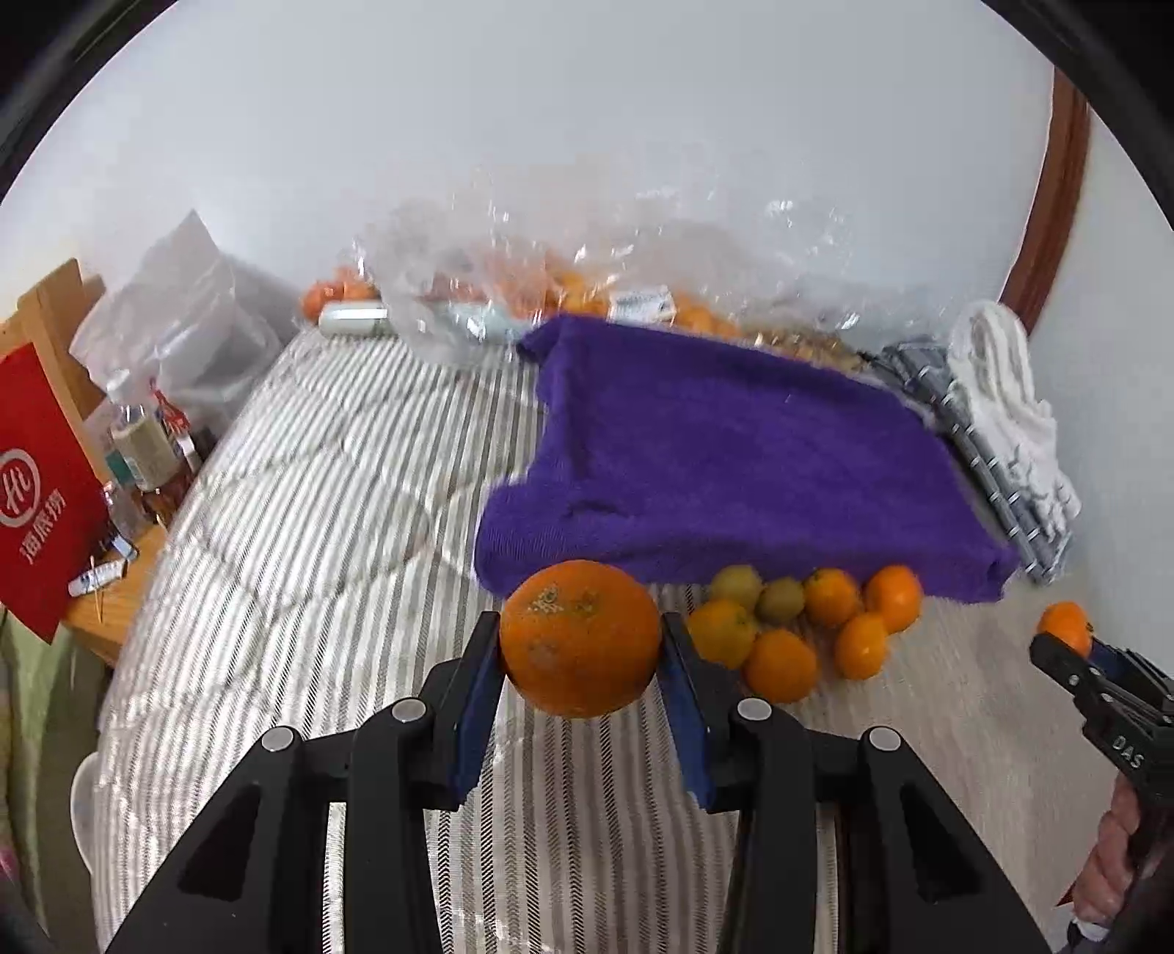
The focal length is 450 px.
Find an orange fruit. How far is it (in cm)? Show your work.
Pixel: (580, 627)
Opposite edges: (500, 639), (660, 639)
Span in the image = 660 − 500 = 160 px
Real span ≈ 3.8 cm
Depth = focal length × real span / span in the image = 450 × 3.8 / 160 = 10.7 cm
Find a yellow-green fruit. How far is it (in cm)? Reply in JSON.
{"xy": [739, 584], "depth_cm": 20.1}
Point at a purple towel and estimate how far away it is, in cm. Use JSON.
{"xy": [687, 459], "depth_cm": 28.1}
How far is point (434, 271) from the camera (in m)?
0.322
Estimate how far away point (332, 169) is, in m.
0.323
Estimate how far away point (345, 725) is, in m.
0.151
